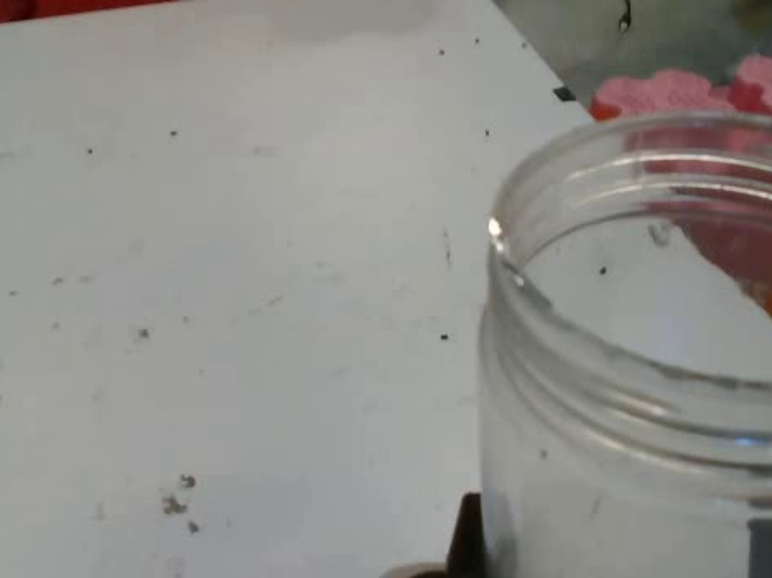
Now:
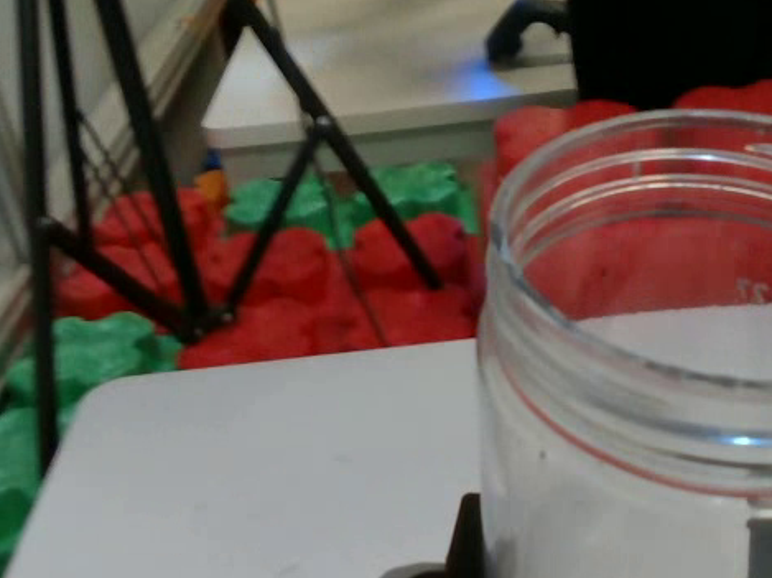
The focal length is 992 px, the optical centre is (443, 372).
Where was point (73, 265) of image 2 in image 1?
out of view
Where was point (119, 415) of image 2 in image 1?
out of view
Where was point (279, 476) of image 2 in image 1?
out of view
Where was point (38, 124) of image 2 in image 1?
out of view
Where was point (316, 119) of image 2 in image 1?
out of view
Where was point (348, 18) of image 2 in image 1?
out of view
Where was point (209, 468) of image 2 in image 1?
out of view
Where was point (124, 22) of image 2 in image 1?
out of view
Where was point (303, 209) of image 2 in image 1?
out of view
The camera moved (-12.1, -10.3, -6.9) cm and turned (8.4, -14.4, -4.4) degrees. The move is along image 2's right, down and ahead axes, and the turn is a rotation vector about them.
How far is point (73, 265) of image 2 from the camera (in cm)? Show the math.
In image 1: out of view, so can't triangulate
Depth by eye ≈ 103.9 cm
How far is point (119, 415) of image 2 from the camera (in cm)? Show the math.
In image 1: out of view, so can't triangulate
Depth by eye ≈ 71.3 cm
